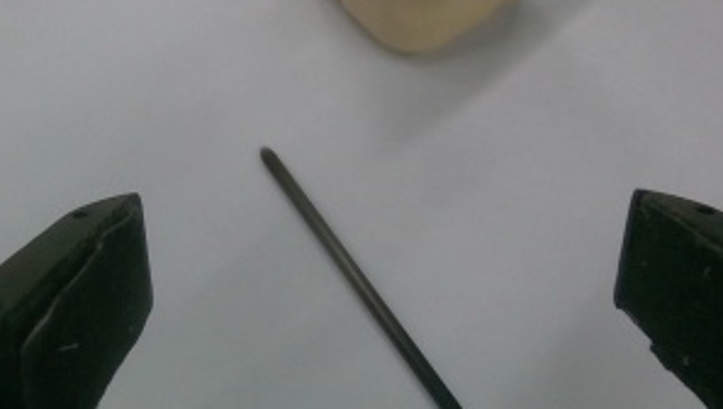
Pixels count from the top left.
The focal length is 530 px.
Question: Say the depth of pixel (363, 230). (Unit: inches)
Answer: 7.5 inches

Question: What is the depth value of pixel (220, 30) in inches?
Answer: 8.7 inches

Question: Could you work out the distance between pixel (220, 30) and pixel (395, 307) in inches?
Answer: 5.4 inches

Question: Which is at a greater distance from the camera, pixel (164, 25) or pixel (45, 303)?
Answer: pixel (164, 25)

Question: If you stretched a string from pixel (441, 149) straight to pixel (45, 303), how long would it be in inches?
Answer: 6.4 inches

